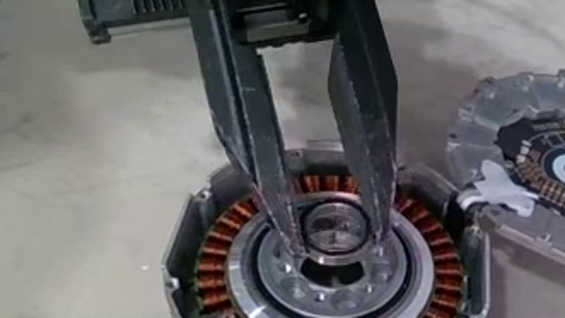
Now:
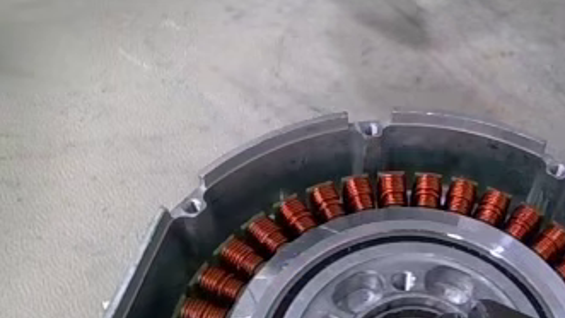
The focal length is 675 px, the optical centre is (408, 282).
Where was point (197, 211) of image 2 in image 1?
[206, 197]
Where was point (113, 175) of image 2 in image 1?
[136, 198]
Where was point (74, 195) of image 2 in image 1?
[113, 211]
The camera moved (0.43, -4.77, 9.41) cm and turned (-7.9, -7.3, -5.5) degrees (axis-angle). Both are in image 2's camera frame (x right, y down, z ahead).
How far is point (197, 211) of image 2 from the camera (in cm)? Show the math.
Match in image 1: (206, 197)
Lens distortion: small
Without the rotation = (206, 197) rotated by (7.9, 7.3, 5.5) degrees = (306, 89)
Shift in y = 89 - 211 = -122 px
Pixels from centre = 89 - 282 = -193 px
Depth = (focal length · move down - pixels from centre · move ahead) / shift = (675 · (-4.77) - (-193) · 9.41) / (-122) = (-3219.75 - (-1816.13)) / (-122) = -1403.62 / (-122) = 11.5 cm
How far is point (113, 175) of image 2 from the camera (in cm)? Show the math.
Match in image 1: (136, 198)
Lens distortion: small
Without the rotation = (136, 198) rotated by (7.9, 7.3, 5.5) degrees = (239, 85)
Shift in x = 239 - 113 = 126 px
Pixels from centre = 239 - 408 = -169 px
Depth = (focal length · move right - pixels from centre · move ahead) / shift = (675 · 0.43 - (-169) · 9.41) / 126 = (290.25 - (-1590.29)) / 126 = 1880.54 / 126 = 14.9 cm
